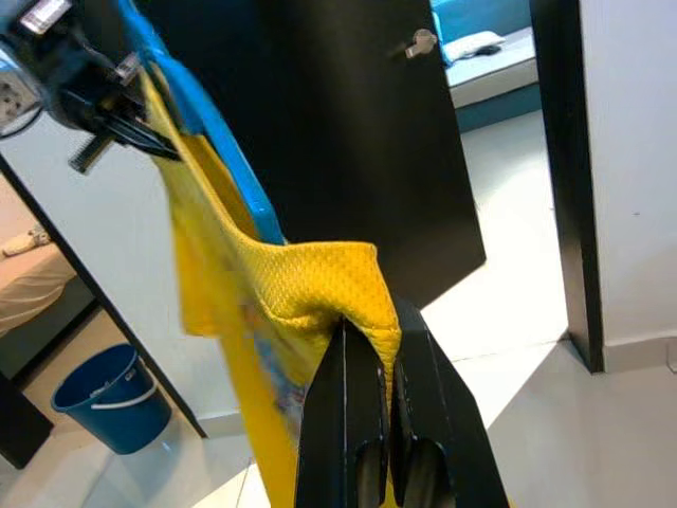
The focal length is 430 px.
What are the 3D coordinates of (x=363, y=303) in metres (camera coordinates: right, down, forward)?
(0.004, 0.010, 0.076)

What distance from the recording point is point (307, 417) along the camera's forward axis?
69 mm

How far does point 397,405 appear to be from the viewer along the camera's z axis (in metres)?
0.070

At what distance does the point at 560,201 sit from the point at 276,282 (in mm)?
996

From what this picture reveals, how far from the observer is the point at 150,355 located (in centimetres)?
111.6

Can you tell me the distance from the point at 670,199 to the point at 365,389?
1002mm

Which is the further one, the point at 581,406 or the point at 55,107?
the point at 581,406

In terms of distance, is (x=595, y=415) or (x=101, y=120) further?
(x=595, y=415)

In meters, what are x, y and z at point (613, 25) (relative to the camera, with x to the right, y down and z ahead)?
(0.470, -0.379, 0.726)

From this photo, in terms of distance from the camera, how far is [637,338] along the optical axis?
0.943 meters

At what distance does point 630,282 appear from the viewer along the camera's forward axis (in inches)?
35.33

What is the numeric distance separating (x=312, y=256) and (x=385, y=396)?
0.027 meters

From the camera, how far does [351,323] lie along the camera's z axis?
3.16 inches

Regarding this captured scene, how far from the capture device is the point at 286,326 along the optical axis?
0.086 m

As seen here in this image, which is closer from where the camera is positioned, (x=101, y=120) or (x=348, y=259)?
(x=348, y=259)

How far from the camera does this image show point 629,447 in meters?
0.839

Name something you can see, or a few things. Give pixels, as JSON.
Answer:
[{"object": "round blue bucket", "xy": [107, 396]}]
